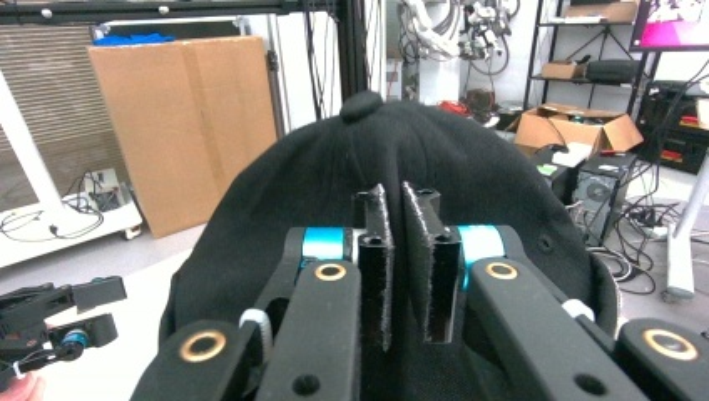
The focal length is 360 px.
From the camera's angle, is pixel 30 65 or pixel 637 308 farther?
pixel 30 65

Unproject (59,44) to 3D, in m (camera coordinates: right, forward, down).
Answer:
(-1.346, 1.648, -0.719)

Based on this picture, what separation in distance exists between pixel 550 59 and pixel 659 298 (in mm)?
2314

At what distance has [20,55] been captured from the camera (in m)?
1.591

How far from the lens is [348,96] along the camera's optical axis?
1360 millimetres

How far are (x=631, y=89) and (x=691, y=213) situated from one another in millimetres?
1492

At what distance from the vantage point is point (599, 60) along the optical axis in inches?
100.96

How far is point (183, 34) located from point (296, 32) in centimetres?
55.5

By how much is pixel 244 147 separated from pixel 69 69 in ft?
2.866

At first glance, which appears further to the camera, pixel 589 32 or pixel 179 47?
pixel 589 32

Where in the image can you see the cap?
(318, 182)

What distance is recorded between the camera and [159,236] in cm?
181.4

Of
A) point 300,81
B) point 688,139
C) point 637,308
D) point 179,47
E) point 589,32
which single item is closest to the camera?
point 637,308

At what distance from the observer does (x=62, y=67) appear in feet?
5.530

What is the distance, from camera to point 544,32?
2.918m

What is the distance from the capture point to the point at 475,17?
280.6 cm

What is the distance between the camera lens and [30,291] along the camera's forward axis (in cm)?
32.7

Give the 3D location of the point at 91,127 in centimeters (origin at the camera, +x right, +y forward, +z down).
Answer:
(-133.6, 183.2, -37.4)
